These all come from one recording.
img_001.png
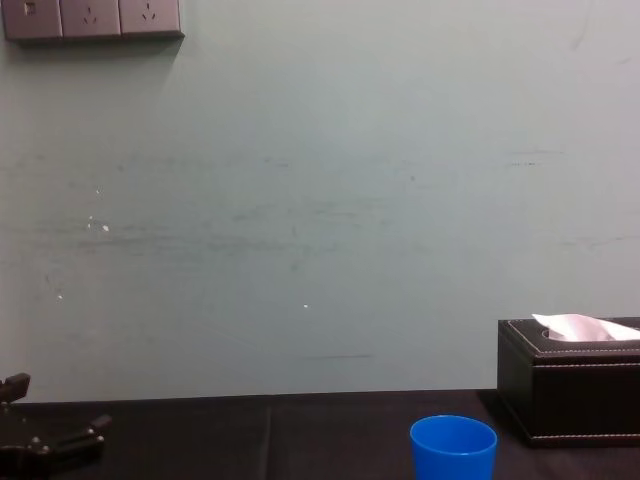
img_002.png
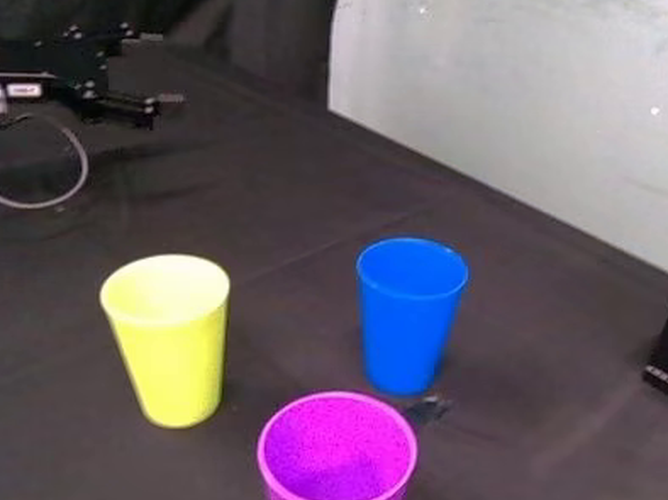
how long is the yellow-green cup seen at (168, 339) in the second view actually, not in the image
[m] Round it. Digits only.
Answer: 0.10
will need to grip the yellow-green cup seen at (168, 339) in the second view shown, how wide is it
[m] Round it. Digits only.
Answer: 0.05
